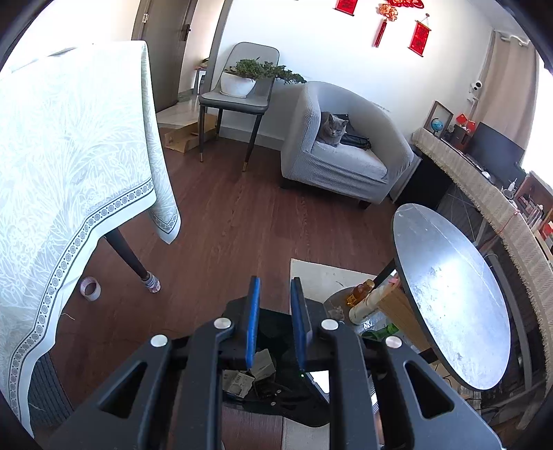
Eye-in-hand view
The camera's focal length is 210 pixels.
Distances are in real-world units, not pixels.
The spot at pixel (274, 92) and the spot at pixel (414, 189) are 1.36 m apart.
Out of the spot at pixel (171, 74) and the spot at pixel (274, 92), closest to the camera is the spot at pixel (274, 92).
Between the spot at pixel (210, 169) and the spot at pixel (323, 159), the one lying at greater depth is the spot at pixel (210, 169).
